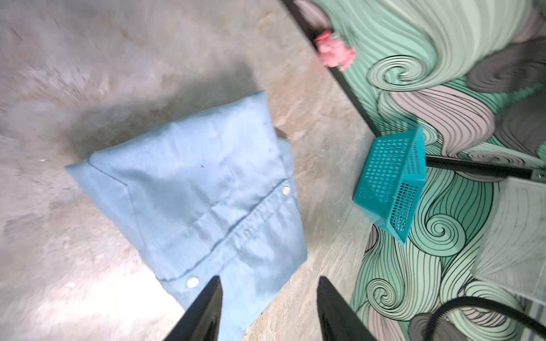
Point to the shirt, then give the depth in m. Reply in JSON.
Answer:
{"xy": [201, 189], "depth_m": 0.197}

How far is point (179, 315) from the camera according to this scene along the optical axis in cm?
23.7

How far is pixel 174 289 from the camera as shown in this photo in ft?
0.602

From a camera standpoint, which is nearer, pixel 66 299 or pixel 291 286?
pixel 66 299

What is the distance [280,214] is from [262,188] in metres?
0.051

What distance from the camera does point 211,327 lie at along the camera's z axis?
0.253 ft

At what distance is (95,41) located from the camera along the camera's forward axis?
142mm

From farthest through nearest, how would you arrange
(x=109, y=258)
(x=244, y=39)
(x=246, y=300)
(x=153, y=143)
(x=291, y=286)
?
1. (x=291, y=286)
2. (x=246, y=300)
3. (x=244, y=39)
4. (x=109, y=258)
5. (x=153, y=143)

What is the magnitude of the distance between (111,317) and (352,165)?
504 mm

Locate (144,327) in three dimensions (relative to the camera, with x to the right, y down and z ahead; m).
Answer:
(-0.136, 0.157, 0.209)

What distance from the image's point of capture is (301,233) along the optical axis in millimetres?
326

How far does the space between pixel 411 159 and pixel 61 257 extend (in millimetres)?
785

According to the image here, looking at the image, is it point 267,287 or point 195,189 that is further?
point 267,287

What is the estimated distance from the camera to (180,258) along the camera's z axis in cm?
18.2

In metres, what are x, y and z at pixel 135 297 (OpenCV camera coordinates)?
(-0.137, 0.119, 0.197)

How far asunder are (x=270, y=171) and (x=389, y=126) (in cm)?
51.8

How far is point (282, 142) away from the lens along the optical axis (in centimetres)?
28.4

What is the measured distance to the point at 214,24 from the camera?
197 mm
